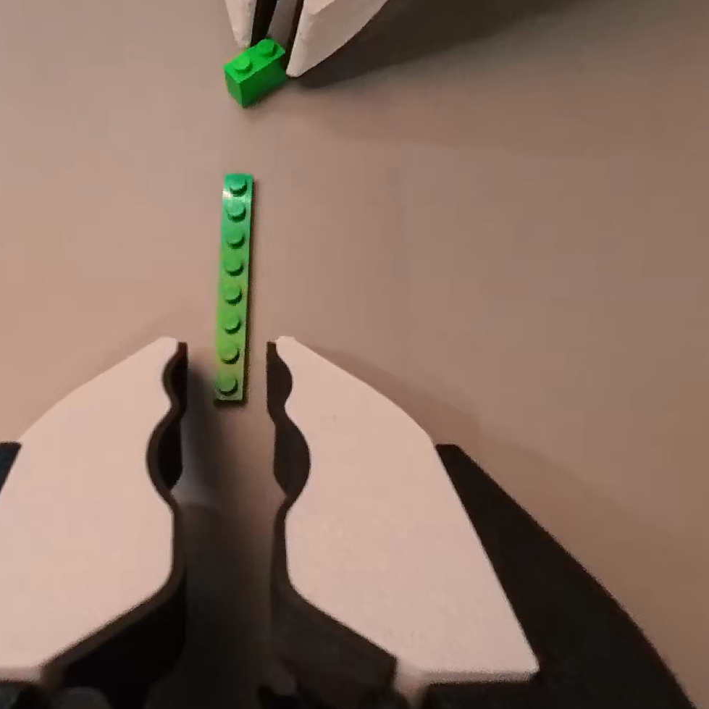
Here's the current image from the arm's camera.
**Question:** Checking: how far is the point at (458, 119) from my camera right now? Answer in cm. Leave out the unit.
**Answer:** 17.2

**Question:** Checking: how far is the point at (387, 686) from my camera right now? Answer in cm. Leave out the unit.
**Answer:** 6.5

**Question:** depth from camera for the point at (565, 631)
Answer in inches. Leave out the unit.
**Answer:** 2.8

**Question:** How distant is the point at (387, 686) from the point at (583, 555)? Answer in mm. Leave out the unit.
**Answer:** 84

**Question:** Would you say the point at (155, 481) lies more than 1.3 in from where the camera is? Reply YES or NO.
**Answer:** YES

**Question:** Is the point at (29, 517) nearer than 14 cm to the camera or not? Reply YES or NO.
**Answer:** YES

